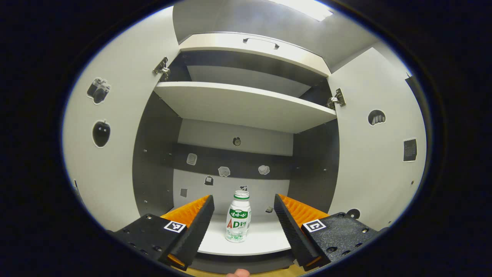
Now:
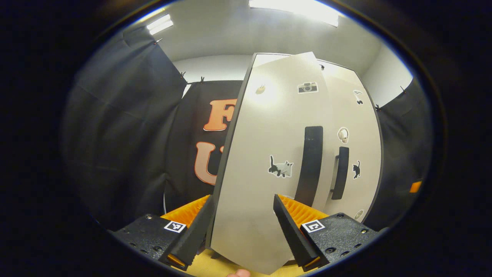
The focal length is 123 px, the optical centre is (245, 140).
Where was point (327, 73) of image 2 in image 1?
[282, 53]
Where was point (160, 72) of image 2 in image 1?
out of view
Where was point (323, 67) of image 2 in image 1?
[278, 46]
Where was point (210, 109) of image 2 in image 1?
hidden
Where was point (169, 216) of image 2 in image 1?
on the gripper
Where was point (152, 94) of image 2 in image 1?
out of view
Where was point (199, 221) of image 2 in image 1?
on the gripper
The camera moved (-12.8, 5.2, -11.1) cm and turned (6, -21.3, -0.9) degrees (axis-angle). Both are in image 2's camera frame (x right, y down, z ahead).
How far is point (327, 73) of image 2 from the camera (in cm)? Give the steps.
In image 1: (282, 53)
Lens distortion: too large to triangulate
Depth by eye ≈ 33.6 cm
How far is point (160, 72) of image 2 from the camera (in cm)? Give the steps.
In image 1: out of view, so can't triangulate
Depth by eye ≈ 61.3 cm
